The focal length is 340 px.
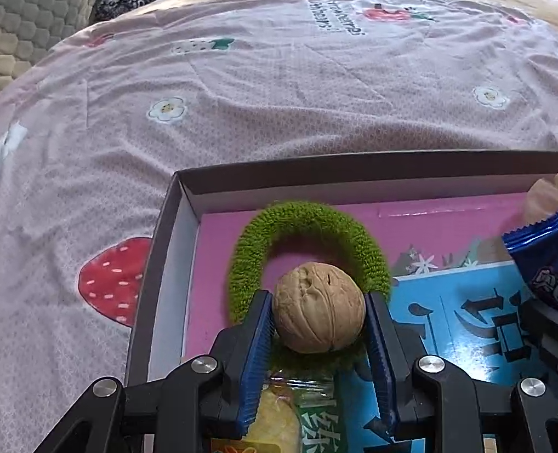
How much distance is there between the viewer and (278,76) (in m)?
0.271

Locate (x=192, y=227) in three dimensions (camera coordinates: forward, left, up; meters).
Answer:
(0.173, 0.045, -0.001)

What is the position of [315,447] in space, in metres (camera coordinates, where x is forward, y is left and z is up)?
(0.111, -0.011, -0.086)

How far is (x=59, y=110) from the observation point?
0.978ft

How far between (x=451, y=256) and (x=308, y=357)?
0.293 ft

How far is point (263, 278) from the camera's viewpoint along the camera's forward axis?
15.7 centimetres

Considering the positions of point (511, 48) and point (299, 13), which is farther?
point (299, 13)

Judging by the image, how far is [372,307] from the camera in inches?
4.30

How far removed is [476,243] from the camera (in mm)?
156

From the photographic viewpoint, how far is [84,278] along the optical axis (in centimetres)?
16.9

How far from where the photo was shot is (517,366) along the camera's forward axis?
0.373ft

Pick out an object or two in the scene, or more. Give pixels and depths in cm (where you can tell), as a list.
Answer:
- shallow box [359,171]: 17.2 cm
- walnut [319,307]: 10.5 cm
- green fuzzy hair tie [307,232]
- pink strawberry-print sheet [271,72]: 27.8 cm

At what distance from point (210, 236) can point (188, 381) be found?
10.4cm

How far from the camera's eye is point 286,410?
0.097 metres

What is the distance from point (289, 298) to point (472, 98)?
239 millimetres

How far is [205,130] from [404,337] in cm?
19.7

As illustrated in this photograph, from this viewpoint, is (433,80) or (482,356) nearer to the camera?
(482,356)

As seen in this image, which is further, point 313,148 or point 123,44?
point 123,44
